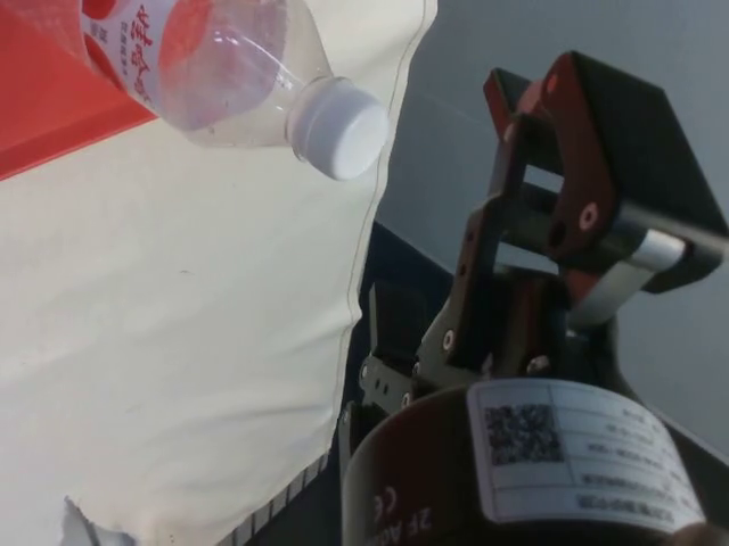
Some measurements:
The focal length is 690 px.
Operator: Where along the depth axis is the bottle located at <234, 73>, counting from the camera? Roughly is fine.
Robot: 24 cm
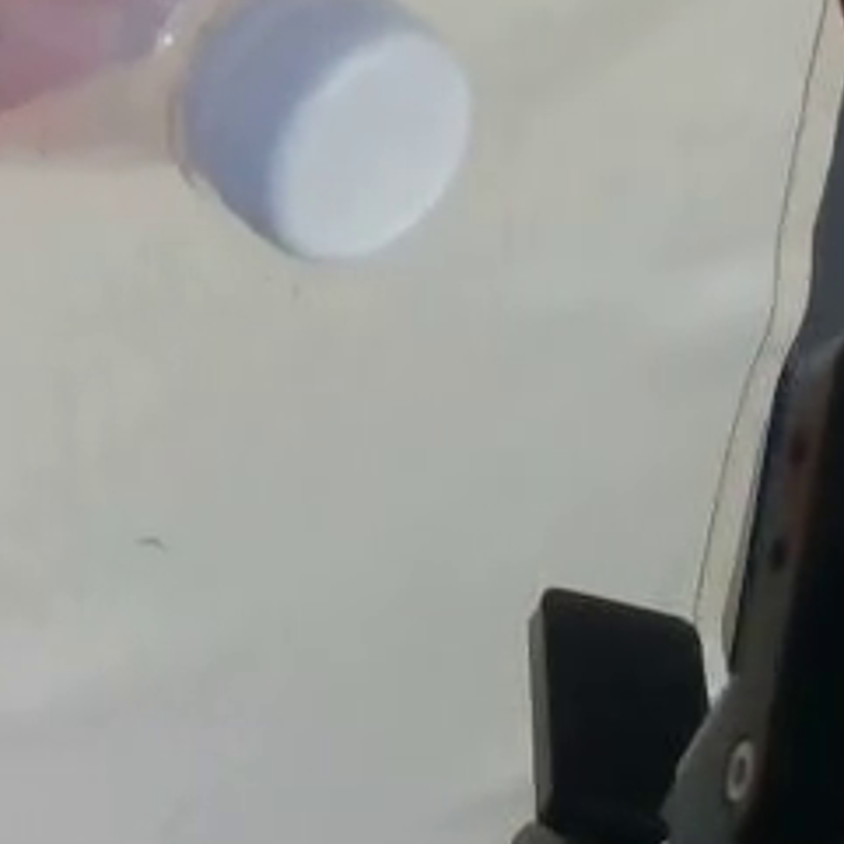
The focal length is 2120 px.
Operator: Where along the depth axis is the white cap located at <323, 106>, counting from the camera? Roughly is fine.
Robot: 24 cm
